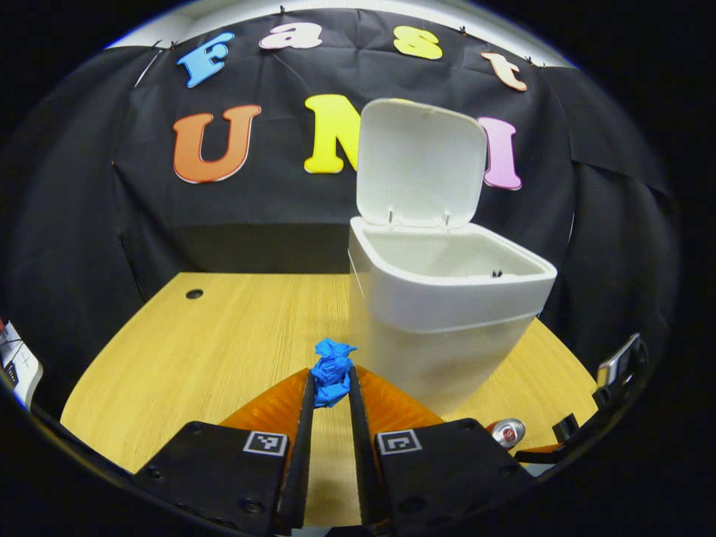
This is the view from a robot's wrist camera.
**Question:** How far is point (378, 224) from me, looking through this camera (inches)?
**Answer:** 12.2 inches

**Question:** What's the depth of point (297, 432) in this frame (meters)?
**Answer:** 0.069 meters

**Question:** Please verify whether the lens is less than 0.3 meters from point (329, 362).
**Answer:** yes

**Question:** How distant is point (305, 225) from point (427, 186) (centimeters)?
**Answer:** 44.4 centimeters

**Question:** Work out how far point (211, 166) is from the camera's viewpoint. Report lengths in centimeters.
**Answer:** 55.7 centimeters

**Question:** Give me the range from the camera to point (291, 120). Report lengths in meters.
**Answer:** 0.531 meters

